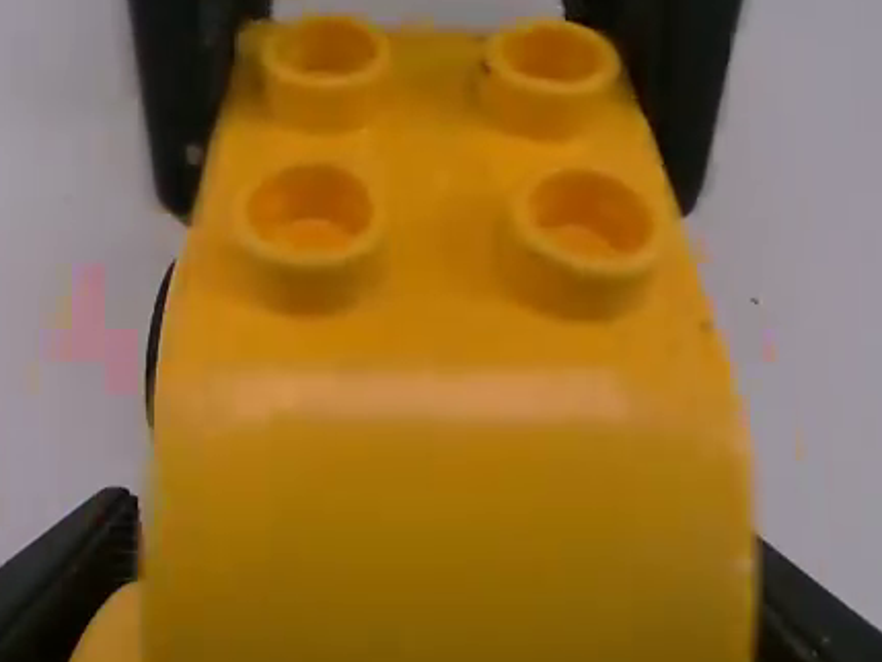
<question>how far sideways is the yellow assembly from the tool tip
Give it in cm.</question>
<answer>right 0.3</answer>
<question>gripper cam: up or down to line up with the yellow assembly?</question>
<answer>up</answer>
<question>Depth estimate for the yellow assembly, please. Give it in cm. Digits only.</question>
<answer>4.4</answer>
